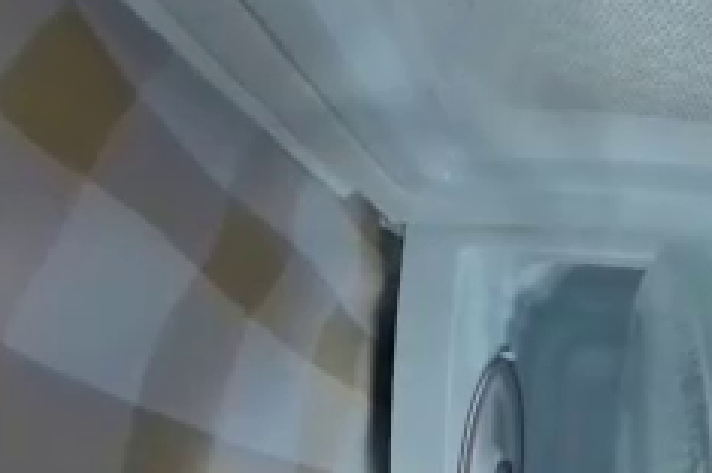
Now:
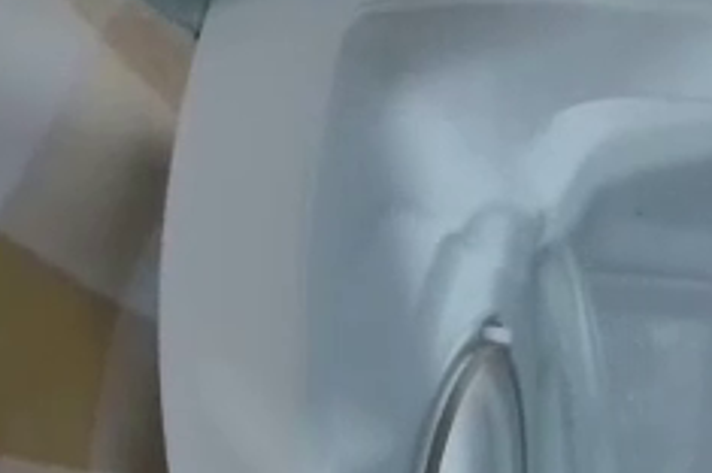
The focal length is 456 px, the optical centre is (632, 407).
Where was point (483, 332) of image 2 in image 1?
[500, 353]
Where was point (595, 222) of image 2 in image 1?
[568, 288]
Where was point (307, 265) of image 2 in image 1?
[453, 325]
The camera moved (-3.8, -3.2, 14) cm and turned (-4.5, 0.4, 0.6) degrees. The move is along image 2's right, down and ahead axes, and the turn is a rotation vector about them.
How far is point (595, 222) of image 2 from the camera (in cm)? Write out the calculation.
In image 1: (568, 288)
Lens distortion: too large to triangulate
Depth by eye ≈ 22.9 cm
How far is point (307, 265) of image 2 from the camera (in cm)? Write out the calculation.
In image 1: (453, 325)
Lens distortion: too large to triangulate
Depth by eye ≈ 5.2 cm
